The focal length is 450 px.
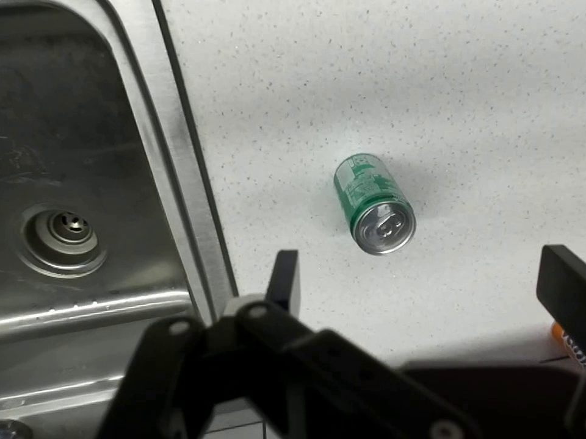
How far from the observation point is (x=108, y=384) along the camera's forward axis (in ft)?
1.908

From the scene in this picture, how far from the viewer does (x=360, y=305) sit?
0.547m

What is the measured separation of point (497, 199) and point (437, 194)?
7.5 centimetres

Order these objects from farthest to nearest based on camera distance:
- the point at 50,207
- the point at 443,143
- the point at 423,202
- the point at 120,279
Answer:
the point at 120,279 > the point at 50,207 > the point at 423,202 > the point at 443,143

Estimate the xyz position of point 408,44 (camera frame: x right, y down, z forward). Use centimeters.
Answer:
(10.4, -15.9, 39.3)

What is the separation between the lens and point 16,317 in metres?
0.654

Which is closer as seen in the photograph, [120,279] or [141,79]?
[141,79]

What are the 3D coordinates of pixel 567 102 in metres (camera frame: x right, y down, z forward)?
(0.282, -0.121, 0.433)

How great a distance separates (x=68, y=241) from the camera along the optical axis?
650 mm

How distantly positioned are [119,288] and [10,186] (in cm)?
18.5

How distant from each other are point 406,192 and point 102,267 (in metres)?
0.429

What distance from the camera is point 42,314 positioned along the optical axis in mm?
654

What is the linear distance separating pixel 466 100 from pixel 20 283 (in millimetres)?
614

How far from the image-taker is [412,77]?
408 mm

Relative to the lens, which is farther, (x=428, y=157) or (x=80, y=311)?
(x=80, y=311)

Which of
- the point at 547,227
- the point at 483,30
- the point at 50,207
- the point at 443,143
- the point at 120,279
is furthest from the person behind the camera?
the point at 120,279

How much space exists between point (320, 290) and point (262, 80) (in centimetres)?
25.3

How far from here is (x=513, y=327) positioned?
0.596 m

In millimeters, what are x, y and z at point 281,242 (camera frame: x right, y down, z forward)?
(-12, 26, 489)

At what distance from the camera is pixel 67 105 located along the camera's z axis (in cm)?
52.4

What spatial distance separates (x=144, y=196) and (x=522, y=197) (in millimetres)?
461

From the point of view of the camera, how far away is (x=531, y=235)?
51.7 centimetres

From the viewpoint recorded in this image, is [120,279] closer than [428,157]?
No
